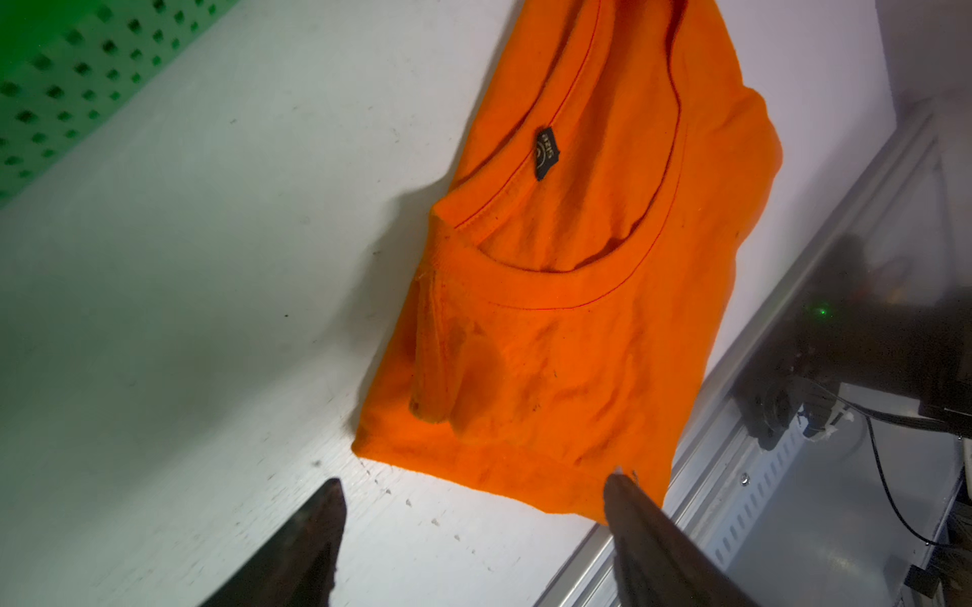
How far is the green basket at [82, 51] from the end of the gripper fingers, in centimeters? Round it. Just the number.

15

